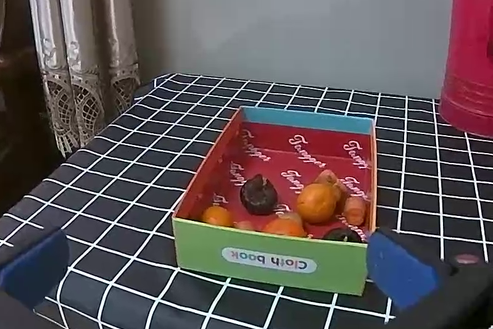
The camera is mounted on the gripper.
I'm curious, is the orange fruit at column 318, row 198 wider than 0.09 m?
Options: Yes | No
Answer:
No
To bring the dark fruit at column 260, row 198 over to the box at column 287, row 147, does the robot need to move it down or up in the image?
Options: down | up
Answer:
up
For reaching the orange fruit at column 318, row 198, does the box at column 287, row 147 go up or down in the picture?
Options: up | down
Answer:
down
